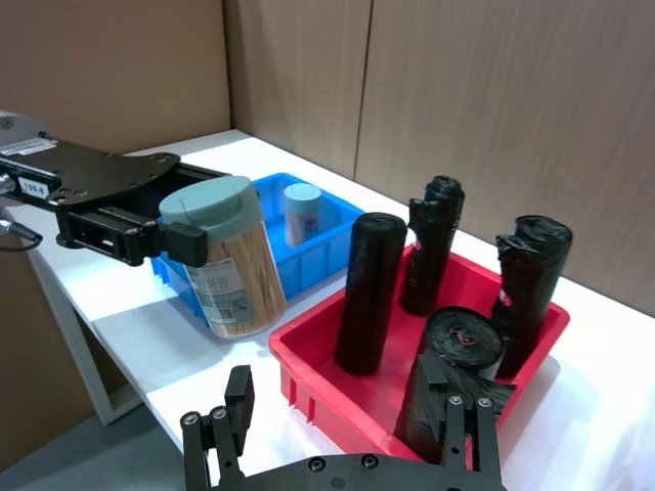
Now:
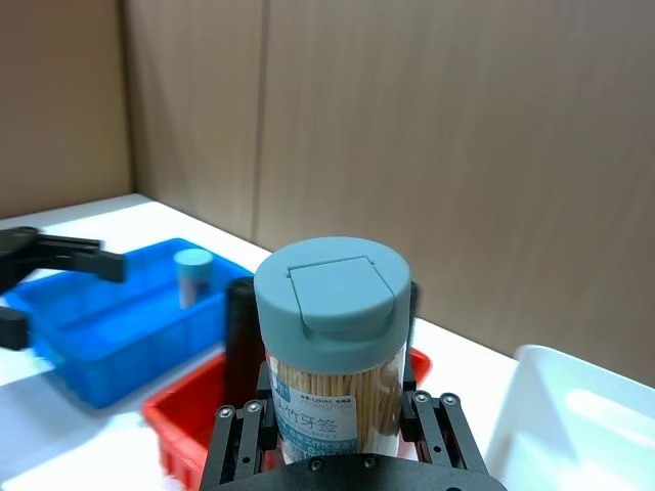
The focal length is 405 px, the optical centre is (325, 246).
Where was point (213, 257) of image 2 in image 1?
[321, 192]
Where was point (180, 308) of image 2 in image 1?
[286, 244]
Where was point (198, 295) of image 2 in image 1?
[305, 231]
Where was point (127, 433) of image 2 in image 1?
[250, 360]
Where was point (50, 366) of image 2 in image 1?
[175, 293]
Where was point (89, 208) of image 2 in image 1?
[193, 145]
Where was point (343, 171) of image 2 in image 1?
[462, 99]
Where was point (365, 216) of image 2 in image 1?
[485, 151]
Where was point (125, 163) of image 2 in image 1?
[225, 99]
